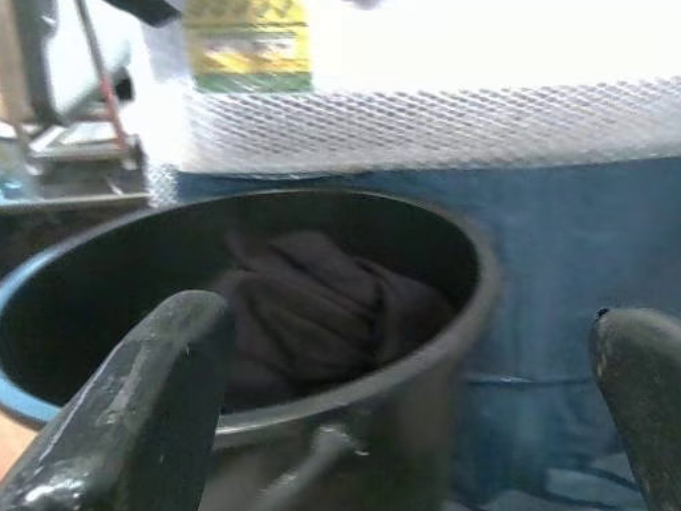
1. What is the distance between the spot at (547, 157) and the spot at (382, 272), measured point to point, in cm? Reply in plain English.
The real-world distance between the spot at (547, 157) and the spot at (382, 272) is approximately 16.6 centimetres.
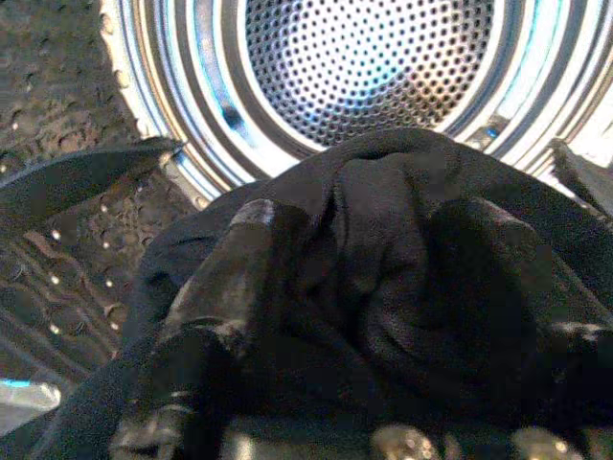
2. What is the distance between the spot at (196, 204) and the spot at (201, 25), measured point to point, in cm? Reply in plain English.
The real-world distance between the spot at (196, 204) and the spot at (201, 25) is approximately 23.4 centimetres.
